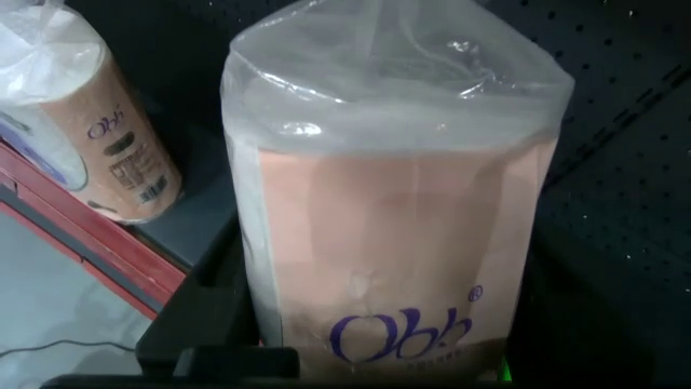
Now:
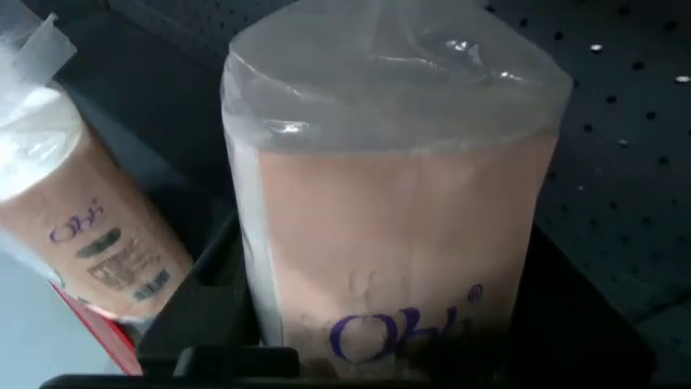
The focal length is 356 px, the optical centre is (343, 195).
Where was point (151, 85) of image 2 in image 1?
[105, 16]
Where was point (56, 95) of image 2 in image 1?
[73, 16]
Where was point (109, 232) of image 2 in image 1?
[127, 135]
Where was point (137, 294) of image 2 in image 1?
[144, 195]
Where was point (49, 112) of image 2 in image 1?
[74, 30]
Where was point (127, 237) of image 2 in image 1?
[139, 140]
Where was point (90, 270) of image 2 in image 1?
[111, 168]
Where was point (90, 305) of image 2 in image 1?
[104, 205]
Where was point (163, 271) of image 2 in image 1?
[162, 177]
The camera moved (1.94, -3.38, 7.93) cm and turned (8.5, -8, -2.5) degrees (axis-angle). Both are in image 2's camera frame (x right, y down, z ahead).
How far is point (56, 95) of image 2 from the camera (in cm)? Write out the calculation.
Same point in image 1: (73, 16)
Lens distortion: small
Corrected for the turn = (73, 16) rotated by (-8.5, 8, 2.5) degrees = (162, 81)
Shift in x = 162 - 56 = 106 px
Pixels from centre = 162 - 343 = -181 px
Depth = (focal length * move right - pixels from centre * move ahead) / shift = (356 * 1.94 - (-181) * 7.93) / 106 = (690.64 - (-1435.33)) / 106 = 2125.97 / 106 = 20.1 cm
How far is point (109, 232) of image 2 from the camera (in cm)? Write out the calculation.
Same point in image 1: (127, 135)
Lens distortion: small
Corrected for the turn = (127, 135) rotated by (-8.5, 8, 2.5) degrees = (194, 183)
Shift in x = 194 - 109 = 85 px
Pixels from centre = 194 - 343 = -149 px
Depth = (focal length * move right - pixels from centre * move ahead) / shift = (356 * 1.94 - (-149) * 7.93) / 85 = (690.64 - (-1181.57)) / 85 = 1872.21 / 85 = 22.0 cm
